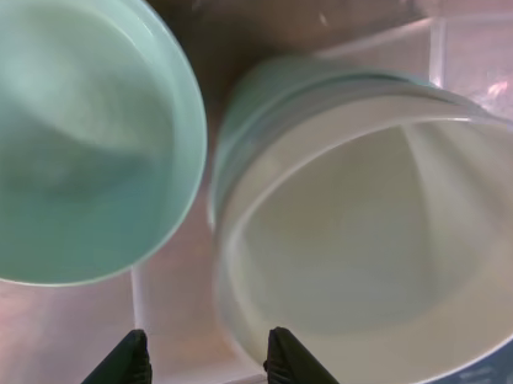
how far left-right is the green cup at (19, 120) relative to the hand 9.0cm left.
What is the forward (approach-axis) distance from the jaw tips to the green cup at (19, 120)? 11.4cm.
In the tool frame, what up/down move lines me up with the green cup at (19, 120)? 2.8cm up.
